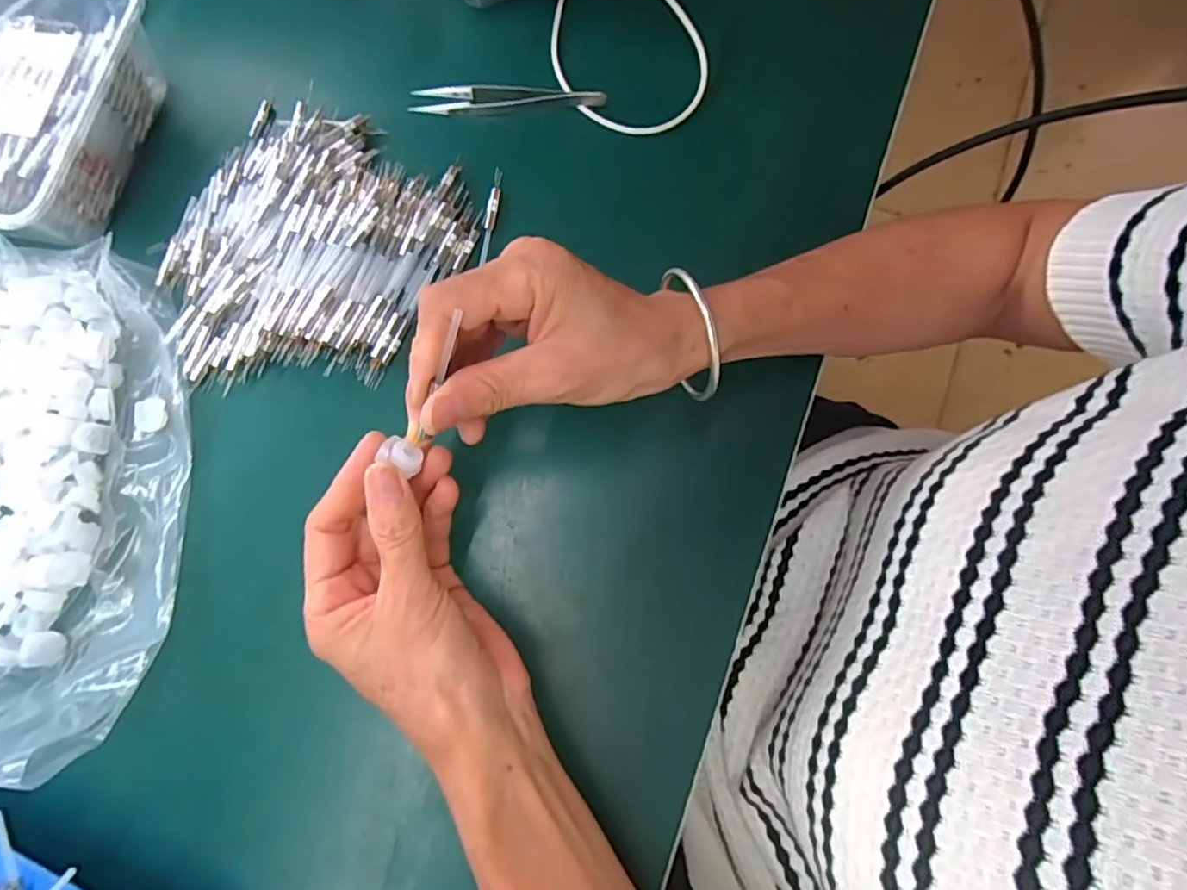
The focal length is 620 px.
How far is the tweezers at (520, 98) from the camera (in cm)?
40.2
